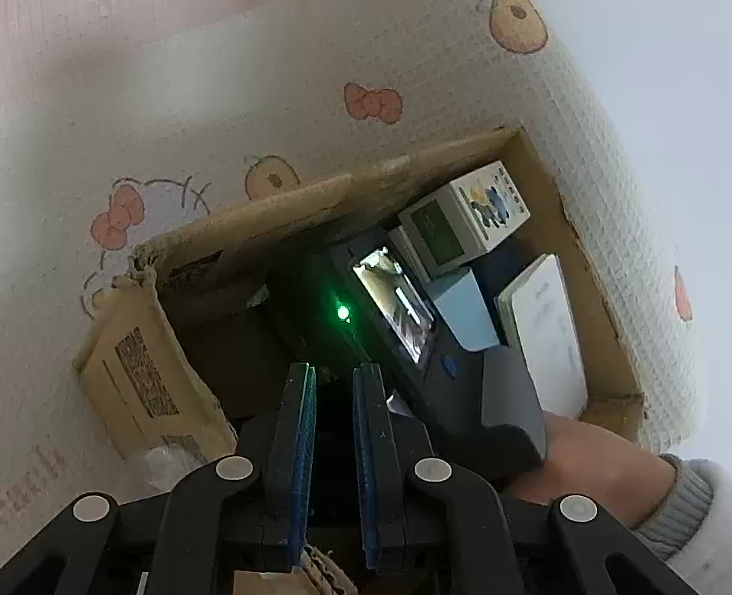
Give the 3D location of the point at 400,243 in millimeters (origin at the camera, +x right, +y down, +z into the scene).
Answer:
(22, -35, 305)

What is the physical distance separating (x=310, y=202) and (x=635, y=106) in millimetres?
355

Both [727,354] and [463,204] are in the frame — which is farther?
[727,354]

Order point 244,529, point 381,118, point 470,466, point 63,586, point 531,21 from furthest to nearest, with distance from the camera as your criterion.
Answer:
point 381,118 > point 531,21 > point 470,466 > point 244,529 > point 63,586

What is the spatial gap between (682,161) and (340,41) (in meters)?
0.333

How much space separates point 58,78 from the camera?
271 mm

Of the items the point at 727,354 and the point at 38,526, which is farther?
the point at 727,354

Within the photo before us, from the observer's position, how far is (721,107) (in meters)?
0.317

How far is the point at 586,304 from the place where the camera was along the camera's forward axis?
33.7 centimetres

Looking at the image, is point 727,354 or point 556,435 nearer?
point 556,435

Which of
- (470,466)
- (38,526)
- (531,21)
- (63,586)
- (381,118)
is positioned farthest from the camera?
(381,118)

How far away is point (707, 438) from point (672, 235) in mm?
252

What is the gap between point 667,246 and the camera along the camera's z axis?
0.328 m

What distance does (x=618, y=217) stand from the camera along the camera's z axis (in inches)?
12.52

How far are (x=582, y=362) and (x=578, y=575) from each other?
323 mm

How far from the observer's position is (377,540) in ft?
0.236

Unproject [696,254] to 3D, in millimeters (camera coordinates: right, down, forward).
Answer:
(326, -34, 380)

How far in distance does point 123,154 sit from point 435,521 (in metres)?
0.324

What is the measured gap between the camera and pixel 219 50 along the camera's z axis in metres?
0.365

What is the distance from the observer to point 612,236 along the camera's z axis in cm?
32.1

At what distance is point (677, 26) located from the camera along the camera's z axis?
303 millimetres

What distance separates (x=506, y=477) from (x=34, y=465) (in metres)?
0.250

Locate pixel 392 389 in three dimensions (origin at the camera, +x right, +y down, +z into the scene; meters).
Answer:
(0.009, 0.032, 0.162)
